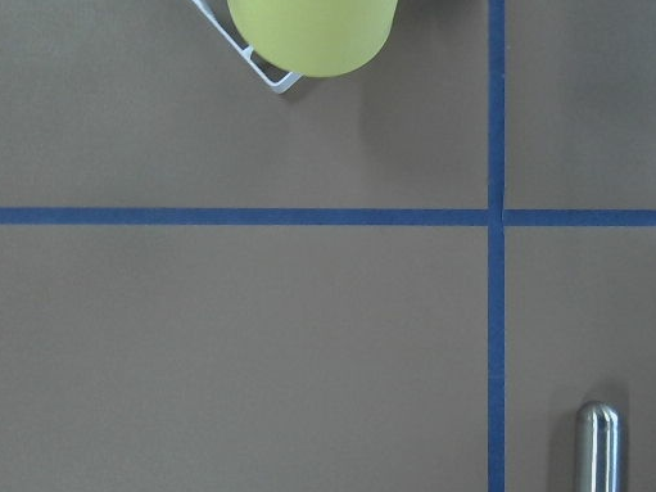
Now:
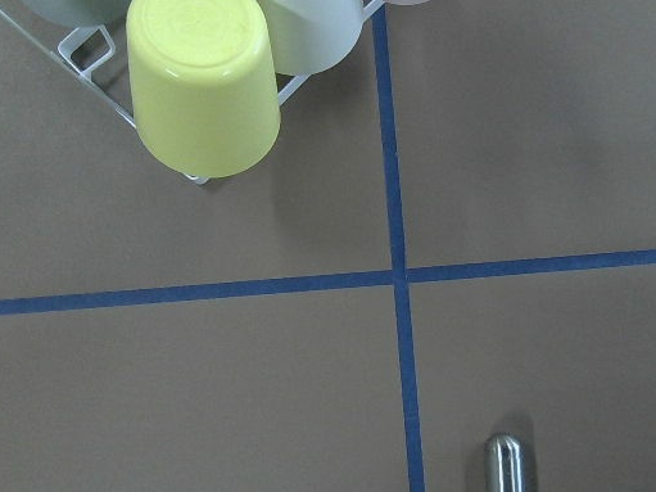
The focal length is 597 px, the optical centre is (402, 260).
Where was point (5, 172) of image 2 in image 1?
[59, 62]
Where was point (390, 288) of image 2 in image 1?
[484, 230]
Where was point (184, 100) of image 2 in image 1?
out of view
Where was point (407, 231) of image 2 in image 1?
[509, 167]
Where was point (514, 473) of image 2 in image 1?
[609, 446]
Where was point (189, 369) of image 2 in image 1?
[253, 301]
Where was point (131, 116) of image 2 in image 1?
[204, 8]
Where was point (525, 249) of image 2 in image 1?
[641, 199]
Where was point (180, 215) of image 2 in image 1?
[253, 127]
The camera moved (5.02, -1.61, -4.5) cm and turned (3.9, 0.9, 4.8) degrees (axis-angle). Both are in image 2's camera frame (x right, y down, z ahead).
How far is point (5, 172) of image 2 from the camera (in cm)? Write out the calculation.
Same point in image 1: (59, 62)
Lens distortion: small
With the camera's turn undone = (59, 62) rotated by (-3.9, -0.9, -4.8) degrees = (39, 134)
Shift in y = 134 - 172 = -38 px
Pixels from centre = 134 - 260 = -126 px
Depth = (focal length * move down - pixels from centre * move ahead) / shift = (597 * (-1.61) - (-126) * (-4.5)) / (-38) = (-961.17 - 567) / (-38) = -1528.17 / (-38) = 40.2 cm
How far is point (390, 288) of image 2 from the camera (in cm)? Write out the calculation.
Same point in image 1: (484, 230)
Lens distortion: small
With the camera's turn undone = (484, 230) rotated by (-3.9, -0.9, -4.8) degrees = (473, 264)
Shift in x = 473 - 390 = 83 px
Pixels from centre = 473 - 402 = 71 px
Depth = (focal length * move right - pixels from centre * move ahead) / shift = (597 * 5.02 - 71 * (-4.5)) / 83 = (2996.94 - (-319.5)) / 83 = 3316.44 / 83 = 40.0 cm
